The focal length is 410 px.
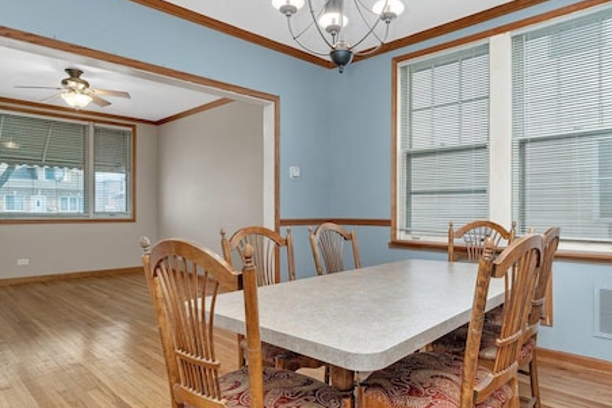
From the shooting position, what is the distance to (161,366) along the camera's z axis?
292 centimetres

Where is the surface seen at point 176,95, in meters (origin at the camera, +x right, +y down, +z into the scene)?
(-1.73, -1.45, 5.66)

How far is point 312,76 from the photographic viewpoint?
169 inches

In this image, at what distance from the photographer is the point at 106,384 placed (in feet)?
8.73

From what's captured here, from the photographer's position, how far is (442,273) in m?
2.24

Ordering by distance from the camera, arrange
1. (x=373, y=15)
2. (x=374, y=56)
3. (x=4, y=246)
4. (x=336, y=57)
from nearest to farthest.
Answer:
(x=336, y=57), (x=373, y=15), (x=374, y=56), (x=4, y=246)

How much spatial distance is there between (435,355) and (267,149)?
2.78 metres

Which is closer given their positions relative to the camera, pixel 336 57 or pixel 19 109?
pixel 336 57

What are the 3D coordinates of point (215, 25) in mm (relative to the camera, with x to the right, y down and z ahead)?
(-738, -1479, 3479)

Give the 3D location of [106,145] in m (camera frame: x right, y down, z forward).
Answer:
(-3.24, -0.95, 6.93)

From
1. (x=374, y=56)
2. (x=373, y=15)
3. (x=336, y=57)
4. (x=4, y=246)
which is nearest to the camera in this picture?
(x=336, y=57)

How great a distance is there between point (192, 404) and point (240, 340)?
711 millimetres

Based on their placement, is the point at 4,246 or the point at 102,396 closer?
the point at 102,396

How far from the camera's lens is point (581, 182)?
279cm

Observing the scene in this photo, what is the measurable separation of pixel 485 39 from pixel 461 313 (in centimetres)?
265

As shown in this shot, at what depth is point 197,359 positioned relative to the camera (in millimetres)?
1191

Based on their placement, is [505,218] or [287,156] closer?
[505,218]

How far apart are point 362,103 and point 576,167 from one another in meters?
2.01

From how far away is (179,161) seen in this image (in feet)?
22.6

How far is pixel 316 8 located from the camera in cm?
319

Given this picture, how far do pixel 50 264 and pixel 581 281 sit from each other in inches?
262

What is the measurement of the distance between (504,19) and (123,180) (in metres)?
6.18

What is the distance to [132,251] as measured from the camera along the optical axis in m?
7.02
